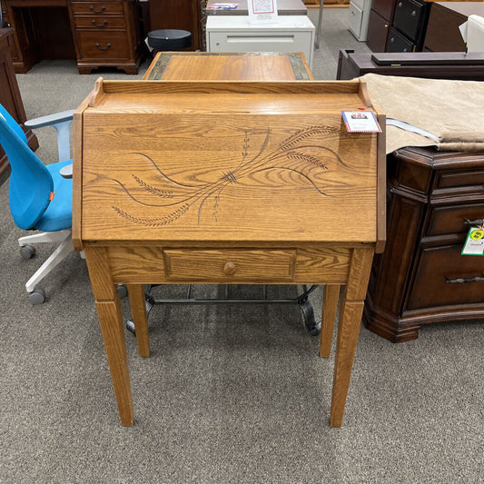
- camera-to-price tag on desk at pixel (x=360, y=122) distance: 1.86m
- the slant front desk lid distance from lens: 1.91m
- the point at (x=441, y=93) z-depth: 2.61m
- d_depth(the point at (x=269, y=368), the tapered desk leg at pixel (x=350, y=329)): 0.54m
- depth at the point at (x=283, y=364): 2.66m
